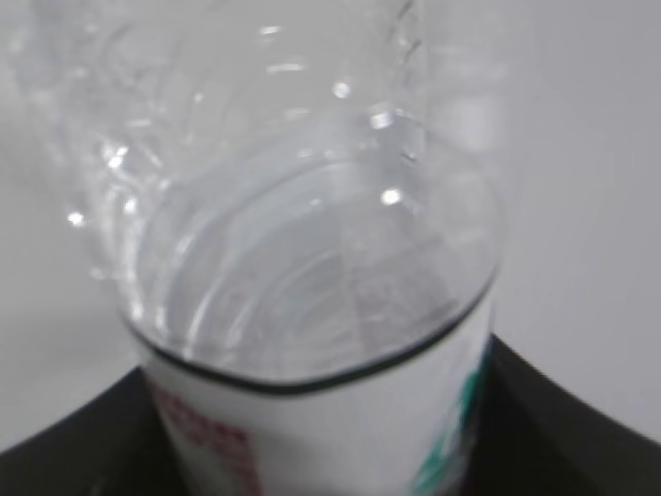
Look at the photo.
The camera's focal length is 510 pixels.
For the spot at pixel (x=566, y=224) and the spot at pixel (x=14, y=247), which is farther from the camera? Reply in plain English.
Between the spot at pixel (x=566, y=224) and the spot at pixel (x=14, y=247), the one lying at greater depth is the spot at pixel (x=566, y=224).
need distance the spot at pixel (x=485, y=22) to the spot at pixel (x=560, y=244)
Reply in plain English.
Between the spot at pixel (x=485, y=22) and the spot at pixel (x=560, y=244), the distance is 148 millimeters.
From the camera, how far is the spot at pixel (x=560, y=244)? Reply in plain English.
The spot at pixel (x=560, y=244) is at a depth of 295 millimeters.
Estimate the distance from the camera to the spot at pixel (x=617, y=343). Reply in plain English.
In camera coordinates, the spot at pixel (x=617, y=343) has a depth of 276 millimeters.
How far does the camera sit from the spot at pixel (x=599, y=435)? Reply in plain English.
The spot at pixel (x=599, y=435) is at a depth of 68 millimeters.
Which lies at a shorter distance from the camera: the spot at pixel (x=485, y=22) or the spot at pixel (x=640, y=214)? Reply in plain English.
Of the two, the spot at pixel (x=485, y=22) and the spot at pixel (x=640, y=214), the one nearest the camera is the spot at pixel (x=640, y=214).
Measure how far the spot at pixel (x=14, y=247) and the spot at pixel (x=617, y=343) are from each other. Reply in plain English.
The distance of the spot at pixel (x=14, y=247) from the spot at pixel (x=617, y=343) is about 290 millimeters.
